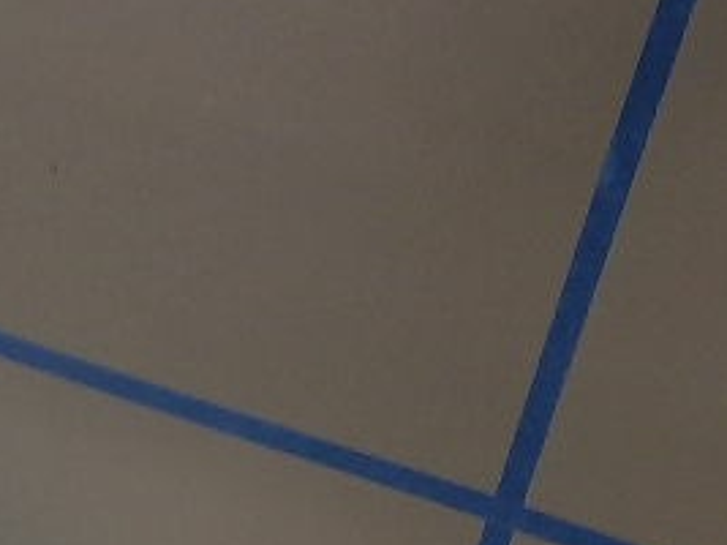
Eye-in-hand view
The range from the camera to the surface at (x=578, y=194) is 40.7 centimeters.
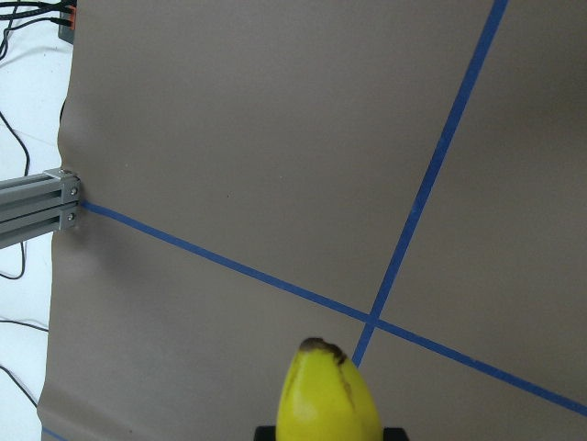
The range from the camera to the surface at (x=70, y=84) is 47.0 centimeters.
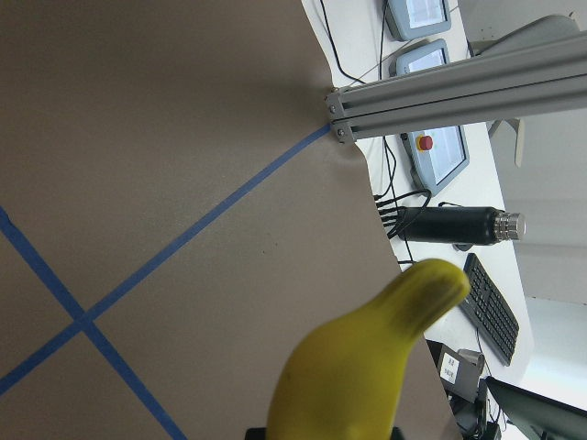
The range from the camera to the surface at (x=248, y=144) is 46.2 centimeters.
